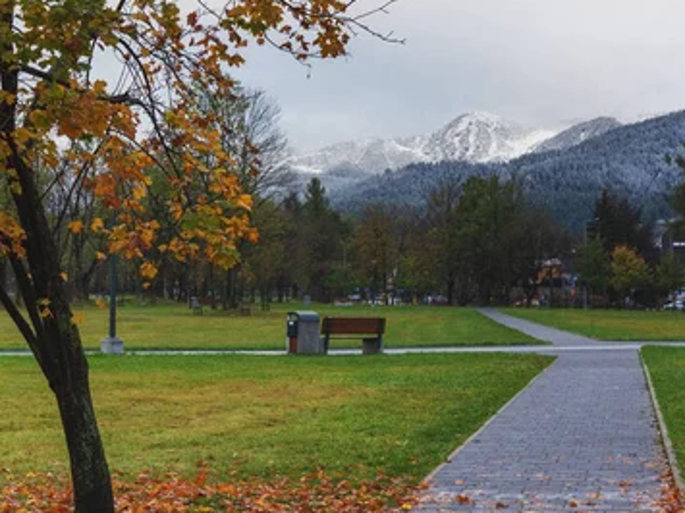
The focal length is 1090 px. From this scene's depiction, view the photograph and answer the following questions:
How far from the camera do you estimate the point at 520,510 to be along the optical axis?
29.1 ft

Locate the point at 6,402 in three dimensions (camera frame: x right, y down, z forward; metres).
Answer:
(-5.45, 2.36, 17.25)

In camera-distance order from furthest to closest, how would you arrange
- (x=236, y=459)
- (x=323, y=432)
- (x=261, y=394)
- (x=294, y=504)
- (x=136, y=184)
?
1. (x=261, y=394)
2. (x=323, y=432)
3. (x=236, y=459)
4. (x=294, y=504)
5. (x=136, y=184)

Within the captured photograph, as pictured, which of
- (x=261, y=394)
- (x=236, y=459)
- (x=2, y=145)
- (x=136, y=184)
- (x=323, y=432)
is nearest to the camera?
(x=2, y=145)

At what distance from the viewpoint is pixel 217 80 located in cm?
754

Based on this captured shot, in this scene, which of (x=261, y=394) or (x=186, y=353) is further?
(x=186, y=353)

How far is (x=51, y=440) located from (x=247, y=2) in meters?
7.44

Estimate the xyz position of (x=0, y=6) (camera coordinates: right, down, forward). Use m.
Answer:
(-1.60, -1.17, 5.05)

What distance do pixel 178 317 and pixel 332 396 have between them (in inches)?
1743

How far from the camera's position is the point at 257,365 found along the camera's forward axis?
24845 mm

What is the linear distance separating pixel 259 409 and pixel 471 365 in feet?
31.4

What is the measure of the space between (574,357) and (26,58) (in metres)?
24.9

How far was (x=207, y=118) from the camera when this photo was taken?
24.3 feet

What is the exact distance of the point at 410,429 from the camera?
1412 cm

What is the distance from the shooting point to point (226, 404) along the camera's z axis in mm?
17317

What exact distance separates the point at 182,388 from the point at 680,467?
10.9 metres

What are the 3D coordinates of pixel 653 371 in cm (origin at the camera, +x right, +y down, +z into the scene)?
(663, 247, 2370)

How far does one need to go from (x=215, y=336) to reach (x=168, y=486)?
30268mm

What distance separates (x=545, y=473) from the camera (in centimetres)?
1072

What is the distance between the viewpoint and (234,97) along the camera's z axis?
751cm

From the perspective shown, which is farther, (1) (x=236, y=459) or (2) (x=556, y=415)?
(2) (x=556, y=415)

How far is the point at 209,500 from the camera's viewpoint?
915 cm

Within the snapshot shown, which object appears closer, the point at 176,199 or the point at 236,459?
the point at 176,199
